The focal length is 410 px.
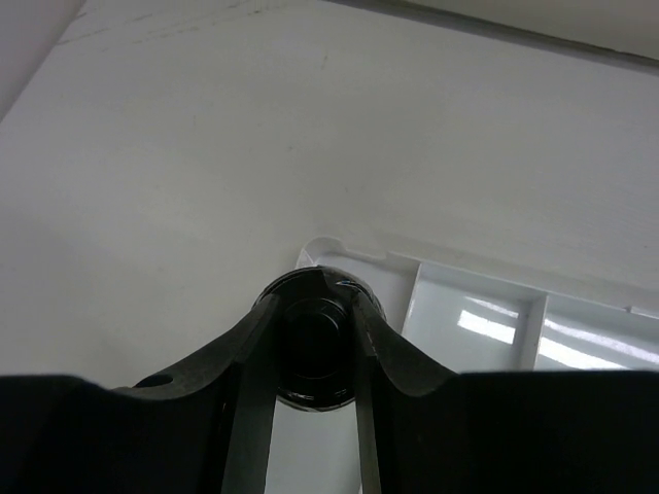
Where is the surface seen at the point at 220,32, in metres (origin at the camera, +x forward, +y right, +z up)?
(0.399, -0.110, 0.215)

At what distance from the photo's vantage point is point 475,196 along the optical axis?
1.023ft

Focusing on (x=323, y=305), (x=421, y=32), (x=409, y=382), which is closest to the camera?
(x=409, y=382)

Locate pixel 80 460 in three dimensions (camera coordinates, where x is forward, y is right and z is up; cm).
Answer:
(3.5, -2.2, -1.8)

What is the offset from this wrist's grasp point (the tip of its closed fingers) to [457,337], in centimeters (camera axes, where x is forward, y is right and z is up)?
(13.1, 9.2, -4.1)

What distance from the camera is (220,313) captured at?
1.027 ft

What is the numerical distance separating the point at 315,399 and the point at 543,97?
30.9 centimetres

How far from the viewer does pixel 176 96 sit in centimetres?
38.3

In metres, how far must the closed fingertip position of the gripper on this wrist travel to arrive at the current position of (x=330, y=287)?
0.012

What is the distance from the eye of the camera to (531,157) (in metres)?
0.315

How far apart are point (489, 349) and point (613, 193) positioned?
0.150 meters

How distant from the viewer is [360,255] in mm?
300

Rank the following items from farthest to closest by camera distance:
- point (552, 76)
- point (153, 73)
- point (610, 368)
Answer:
point (153, 73), point (552, 76), point (610, 368)

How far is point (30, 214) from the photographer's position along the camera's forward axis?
368mm

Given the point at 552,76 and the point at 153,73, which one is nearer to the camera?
the point at 552,76

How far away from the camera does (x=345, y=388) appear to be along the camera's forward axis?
6.21 inches

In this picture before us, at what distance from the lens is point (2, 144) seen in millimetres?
398

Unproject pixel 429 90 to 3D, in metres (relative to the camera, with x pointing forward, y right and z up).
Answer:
(0.346, 0.084, 0.137)

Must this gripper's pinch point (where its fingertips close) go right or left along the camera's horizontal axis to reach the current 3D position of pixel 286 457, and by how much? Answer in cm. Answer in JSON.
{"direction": "left", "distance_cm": 2.5}

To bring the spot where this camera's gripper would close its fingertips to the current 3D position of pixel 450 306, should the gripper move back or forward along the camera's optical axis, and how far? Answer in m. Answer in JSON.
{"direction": "forward", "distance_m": 0.138}

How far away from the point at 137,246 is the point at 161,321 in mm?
70

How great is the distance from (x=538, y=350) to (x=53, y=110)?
0.481 metres

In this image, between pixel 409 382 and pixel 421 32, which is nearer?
pixel 409 382

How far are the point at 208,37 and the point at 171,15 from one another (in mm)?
56

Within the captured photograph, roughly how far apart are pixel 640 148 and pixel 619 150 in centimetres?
1.5

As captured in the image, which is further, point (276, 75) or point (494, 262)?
point (276, 75)

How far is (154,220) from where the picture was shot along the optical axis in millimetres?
346
